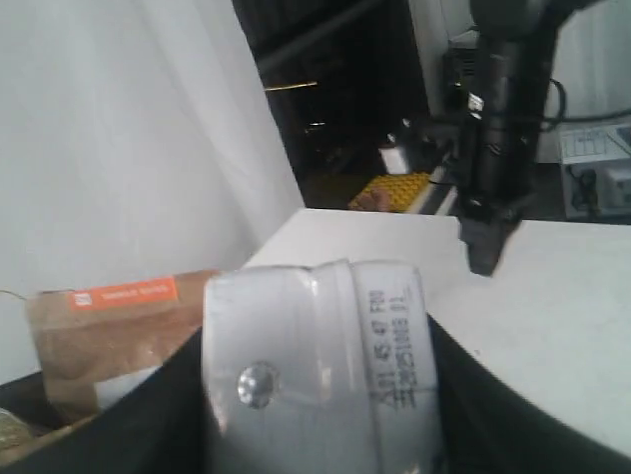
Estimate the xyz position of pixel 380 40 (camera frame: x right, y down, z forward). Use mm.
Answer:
(260, -781, 1932)

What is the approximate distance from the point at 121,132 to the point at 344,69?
4.811 ft

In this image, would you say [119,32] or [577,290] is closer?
[577,290]

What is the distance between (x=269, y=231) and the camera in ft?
2.981

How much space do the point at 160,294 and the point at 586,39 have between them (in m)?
1.635

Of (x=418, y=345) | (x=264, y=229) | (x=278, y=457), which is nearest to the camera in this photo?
(x=278, y=457)

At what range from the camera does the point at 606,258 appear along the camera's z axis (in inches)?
23.99

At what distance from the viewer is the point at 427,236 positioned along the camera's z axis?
732mm

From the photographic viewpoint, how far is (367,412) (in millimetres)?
76

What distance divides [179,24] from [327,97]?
135.0 cm

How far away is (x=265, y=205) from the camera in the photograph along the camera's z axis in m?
0.892

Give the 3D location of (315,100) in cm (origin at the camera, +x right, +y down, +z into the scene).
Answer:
(-0.2, -56.6, 201.5)

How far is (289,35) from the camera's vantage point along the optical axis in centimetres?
163.8

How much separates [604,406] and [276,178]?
609 millimetres

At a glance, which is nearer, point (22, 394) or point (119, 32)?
point (22, 394)

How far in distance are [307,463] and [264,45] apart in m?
1.636

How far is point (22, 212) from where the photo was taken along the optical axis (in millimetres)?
597

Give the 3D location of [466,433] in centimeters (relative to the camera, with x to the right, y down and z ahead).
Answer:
(2.3, 2.9, 7.6)

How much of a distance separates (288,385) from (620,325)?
54.8cm

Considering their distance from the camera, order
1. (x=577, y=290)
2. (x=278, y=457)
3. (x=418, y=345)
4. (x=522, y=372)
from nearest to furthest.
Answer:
1. (x=278, y=457)
2. (x=418, y=345)
3. (x=522, y=372)
4. (x=577, y=290)

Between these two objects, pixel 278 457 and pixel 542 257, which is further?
pixel 542 257

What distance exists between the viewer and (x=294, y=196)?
3.050 feet

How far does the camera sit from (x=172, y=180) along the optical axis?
754 millimetres
